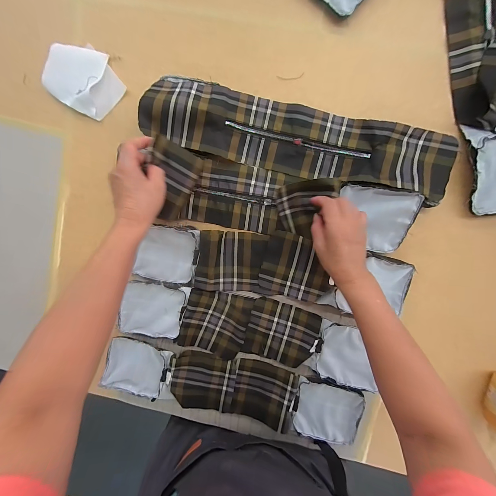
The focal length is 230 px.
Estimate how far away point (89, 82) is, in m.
0.41
